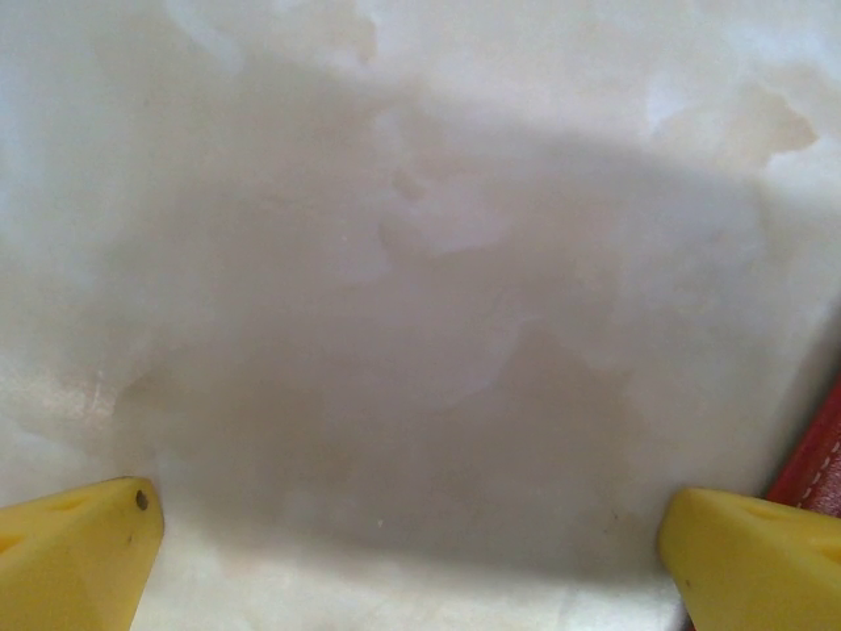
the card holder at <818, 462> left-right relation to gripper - Right.
